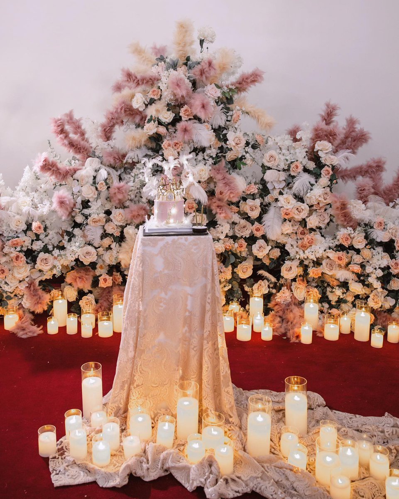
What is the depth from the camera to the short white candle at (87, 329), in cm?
387.1
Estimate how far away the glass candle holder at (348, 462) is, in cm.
215.0
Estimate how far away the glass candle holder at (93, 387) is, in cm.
261.7
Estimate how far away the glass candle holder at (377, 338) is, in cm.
375.0
